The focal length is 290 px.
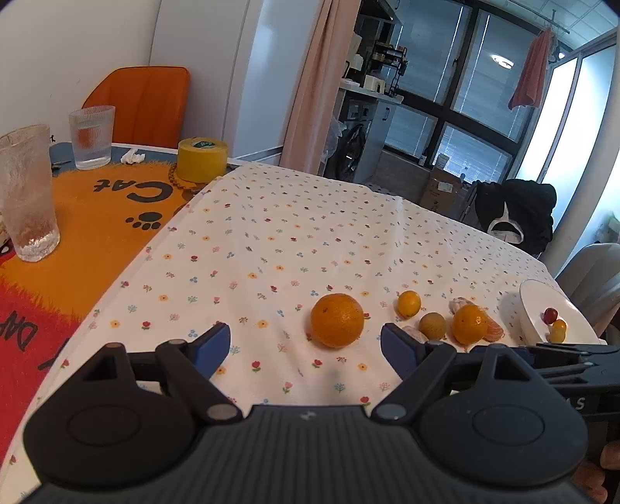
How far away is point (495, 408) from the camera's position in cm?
5.0

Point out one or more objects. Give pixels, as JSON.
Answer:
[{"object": "yellow cherry tomato", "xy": [557, 330]}, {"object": "white plate", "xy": [535, 314]}]

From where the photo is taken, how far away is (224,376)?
0.582 ft

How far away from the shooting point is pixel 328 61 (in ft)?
3.185

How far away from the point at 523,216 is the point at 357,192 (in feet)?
3.233

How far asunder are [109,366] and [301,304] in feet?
0.607

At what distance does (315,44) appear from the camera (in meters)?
0.895

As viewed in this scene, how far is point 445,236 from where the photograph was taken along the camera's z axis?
0.451 meters

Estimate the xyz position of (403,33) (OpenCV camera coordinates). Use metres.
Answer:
(0.953, -2.244, 2.101)

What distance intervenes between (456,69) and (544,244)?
79.65 inches

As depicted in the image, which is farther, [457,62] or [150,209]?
[457,62]

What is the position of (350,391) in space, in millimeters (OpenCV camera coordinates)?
(31, 95, 190)

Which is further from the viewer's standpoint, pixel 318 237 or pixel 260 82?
pixel 260 82

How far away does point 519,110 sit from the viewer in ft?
6.059

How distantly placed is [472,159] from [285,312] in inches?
112.29

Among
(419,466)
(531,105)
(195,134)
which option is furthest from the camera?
(531,105)

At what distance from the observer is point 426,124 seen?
7.928 feet

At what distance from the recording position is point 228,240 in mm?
272
